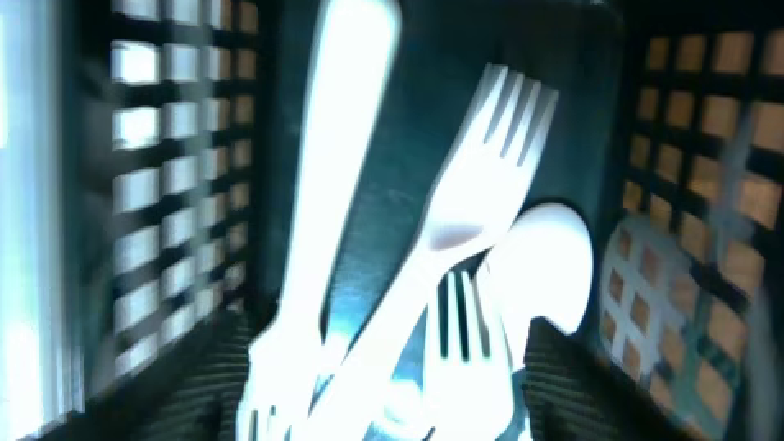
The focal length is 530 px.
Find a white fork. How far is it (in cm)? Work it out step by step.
Pixel: (469, 397)
Opposite edges: (423, 362), (509, 364)
Size in pixels = sqrt((509 - 423)**2 + (364 - 362)**2) = 86 px
Physical size ~ 2.5 cm
Distance = focal length * physical size / size in pixels = 530 * 2.5 / 86 = 15.4 cm
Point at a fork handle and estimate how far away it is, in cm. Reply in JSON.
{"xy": [348, 405], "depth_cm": 16.8}
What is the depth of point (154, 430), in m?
0.061
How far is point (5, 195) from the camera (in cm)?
18.6
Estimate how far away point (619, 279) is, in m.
0.137
